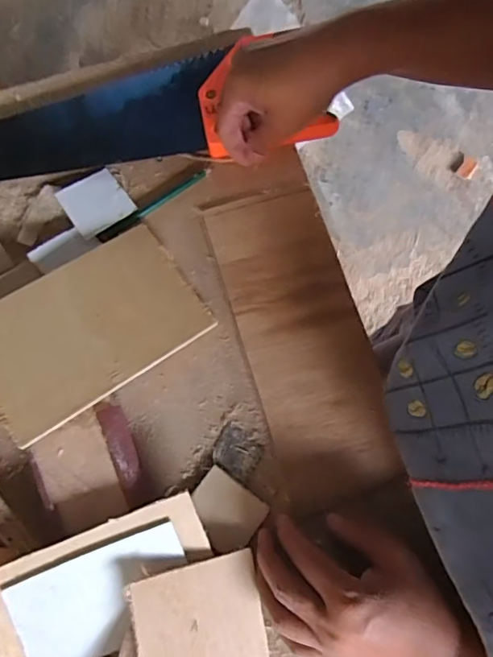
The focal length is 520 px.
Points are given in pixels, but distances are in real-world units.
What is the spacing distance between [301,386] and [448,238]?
94.2 cm

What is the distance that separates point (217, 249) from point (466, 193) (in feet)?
3.384

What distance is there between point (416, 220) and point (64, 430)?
1.126 m

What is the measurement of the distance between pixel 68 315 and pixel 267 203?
0.657ft

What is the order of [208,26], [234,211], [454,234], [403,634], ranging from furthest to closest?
1. [208,26]
2. [454,234]
3. [234,211]
4. [403,634]

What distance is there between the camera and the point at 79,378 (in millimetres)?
410

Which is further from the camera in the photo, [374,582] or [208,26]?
[208,26]

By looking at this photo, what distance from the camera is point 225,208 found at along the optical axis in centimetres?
47.7

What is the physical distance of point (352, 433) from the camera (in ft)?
1.382

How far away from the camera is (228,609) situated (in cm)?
37.4

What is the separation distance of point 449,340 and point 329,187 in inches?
43.86

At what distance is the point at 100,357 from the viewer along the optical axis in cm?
41.8

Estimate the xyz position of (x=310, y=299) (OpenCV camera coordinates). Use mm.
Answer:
(55, -25, 450)

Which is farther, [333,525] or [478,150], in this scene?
[478,150]

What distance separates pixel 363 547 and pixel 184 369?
19.5 cm

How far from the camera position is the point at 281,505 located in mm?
405

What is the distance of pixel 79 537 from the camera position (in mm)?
378

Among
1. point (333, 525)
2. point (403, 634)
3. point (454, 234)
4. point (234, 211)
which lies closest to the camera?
point (403, 634)

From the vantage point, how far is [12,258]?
1.537 ft

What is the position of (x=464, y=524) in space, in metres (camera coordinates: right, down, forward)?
(0.126, 0.113, 0.302)

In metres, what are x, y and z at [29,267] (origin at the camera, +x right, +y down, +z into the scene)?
(-0.183, -0.051, 0.442)

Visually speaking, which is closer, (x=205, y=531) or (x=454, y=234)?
(x=205, y=531)

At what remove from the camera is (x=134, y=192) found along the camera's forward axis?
485mm
